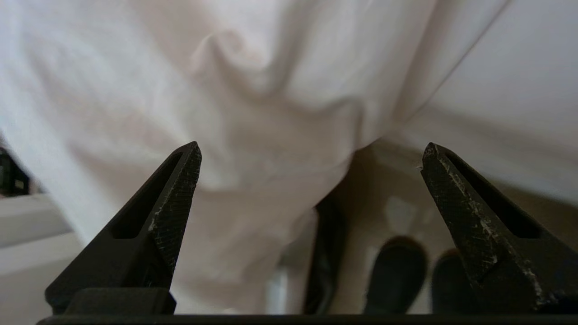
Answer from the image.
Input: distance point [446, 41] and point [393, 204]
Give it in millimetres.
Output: 649 mm.
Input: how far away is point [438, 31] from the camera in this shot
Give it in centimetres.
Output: 14.8 cm.
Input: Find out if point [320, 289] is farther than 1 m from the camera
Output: No.
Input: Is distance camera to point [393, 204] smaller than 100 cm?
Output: Yes.
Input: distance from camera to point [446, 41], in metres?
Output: 0.147 m.
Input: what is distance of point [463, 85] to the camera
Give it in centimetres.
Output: 14.8 cm.
